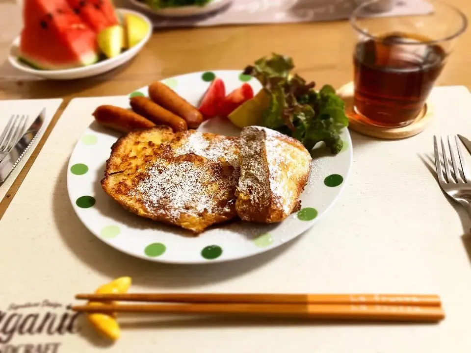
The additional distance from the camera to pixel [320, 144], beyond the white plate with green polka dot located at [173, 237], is 6.6 cm.
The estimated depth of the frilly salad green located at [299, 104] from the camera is 45.8 cm.
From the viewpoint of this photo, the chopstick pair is 34.6 cm away.
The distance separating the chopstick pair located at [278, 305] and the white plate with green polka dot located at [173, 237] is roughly 8.8 cm.
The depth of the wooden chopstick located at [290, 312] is 34.3 cm.
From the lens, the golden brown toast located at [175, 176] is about 41.4 cm away.
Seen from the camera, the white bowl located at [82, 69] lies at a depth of 56.5 cm.
